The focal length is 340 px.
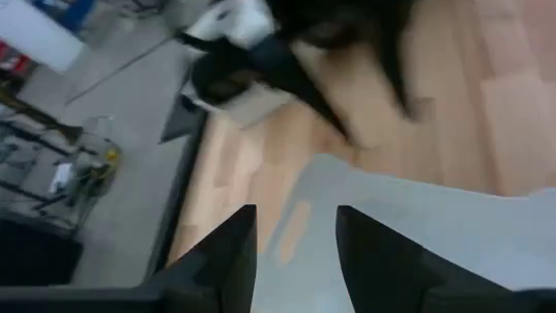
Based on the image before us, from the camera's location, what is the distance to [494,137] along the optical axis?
292 mm

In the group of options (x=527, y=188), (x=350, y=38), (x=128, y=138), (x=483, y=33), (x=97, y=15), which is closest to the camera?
(x=527, y=188)

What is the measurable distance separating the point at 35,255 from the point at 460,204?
278.9cm

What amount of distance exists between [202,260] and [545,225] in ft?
0.883

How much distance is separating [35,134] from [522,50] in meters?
4.008

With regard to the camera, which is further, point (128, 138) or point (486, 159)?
point (128, 138)

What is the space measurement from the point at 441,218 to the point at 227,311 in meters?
0.267

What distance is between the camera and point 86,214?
8.811 ft

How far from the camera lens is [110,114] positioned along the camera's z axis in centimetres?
342.1

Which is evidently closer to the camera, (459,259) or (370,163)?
(459,259)

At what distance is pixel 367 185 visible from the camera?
1.117 ft

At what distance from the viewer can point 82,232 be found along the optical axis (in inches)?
101.46

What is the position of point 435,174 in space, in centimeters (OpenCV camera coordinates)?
(14.1, 1.6, 30.6)

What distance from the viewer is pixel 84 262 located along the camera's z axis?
2.346 meters

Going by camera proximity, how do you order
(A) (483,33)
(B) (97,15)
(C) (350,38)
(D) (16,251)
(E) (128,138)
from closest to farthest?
(A) (483,33), (C) (350,38), (D) (16,251), (E) (128,138), (B) (97,15)

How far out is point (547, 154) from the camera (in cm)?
26.1

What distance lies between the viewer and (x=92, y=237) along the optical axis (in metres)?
2.447

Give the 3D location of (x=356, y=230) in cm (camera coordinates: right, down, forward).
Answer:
(2.0, 1.9, 8.6)

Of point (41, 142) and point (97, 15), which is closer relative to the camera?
point (41, 142)

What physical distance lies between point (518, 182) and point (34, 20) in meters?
5.866

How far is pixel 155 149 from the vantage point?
99.36 inches

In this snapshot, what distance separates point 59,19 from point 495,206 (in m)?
5.945

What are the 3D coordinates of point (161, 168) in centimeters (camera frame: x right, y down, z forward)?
(-83.2, 8.5, 235.2)
